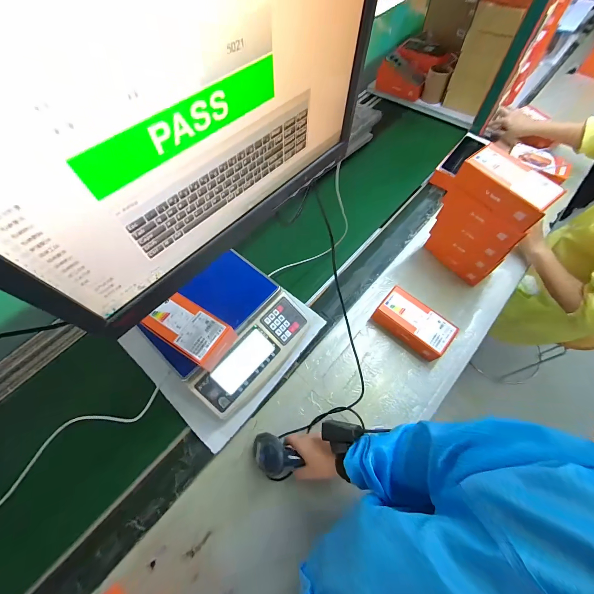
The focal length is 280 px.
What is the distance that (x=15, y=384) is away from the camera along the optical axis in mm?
737

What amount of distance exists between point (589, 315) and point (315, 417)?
692 mm

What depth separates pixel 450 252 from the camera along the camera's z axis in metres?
0.751

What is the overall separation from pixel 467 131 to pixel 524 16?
0.981 feet

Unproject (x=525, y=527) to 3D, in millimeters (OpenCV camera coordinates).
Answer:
(146, 147, 176)

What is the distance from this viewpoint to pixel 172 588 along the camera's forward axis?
51.1 centimetres

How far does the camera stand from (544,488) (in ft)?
0.593

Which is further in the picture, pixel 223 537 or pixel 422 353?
pixel 422 353

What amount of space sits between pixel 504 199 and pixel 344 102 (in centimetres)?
44.9

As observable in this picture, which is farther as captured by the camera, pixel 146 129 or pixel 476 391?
pixel 476 391

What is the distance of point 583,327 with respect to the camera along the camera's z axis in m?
0.682

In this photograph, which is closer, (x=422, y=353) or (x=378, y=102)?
(x=422, y=353)

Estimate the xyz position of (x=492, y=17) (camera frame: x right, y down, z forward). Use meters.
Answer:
(0.619, -0.883, 0.873)

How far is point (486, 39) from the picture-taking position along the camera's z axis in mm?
908

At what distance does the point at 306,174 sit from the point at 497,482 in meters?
0.352

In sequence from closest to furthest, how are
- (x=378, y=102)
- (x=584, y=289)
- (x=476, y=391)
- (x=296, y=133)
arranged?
(x=296, y=133)
(x=584, y=289)
(x=378, y=102)
(x=476, y=391)

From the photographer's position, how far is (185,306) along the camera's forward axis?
0.569 meters

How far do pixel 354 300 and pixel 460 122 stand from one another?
0.852 meters

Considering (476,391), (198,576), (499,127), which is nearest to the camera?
(198,576)

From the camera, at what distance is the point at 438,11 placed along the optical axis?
121.0cm

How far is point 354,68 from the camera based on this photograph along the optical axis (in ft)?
0.956

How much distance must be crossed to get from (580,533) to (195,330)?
53.4cm

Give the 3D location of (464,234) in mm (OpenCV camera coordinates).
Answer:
(416, -156, 687)
